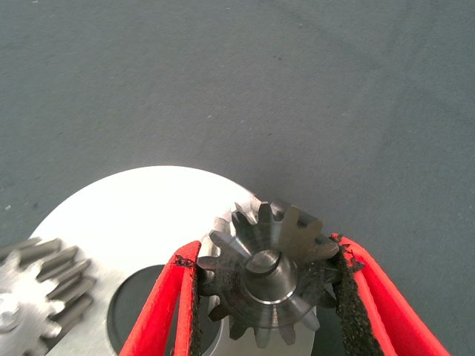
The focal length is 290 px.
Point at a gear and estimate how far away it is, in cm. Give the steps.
Location: (271, 274)
Endpoints: (204, 276), (339, 272)
Size in pixels = sqrt((339 - 204)**2 + (276 - 272)**2) = 135 px
Real size ~ 3.9 cm
Depth = focal length * real size / size in pixels = 290 * 3.9 / 135 = 8.4 cm
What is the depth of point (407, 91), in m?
0.155
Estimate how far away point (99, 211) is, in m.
0.128
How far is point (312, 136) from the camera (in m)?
0.149
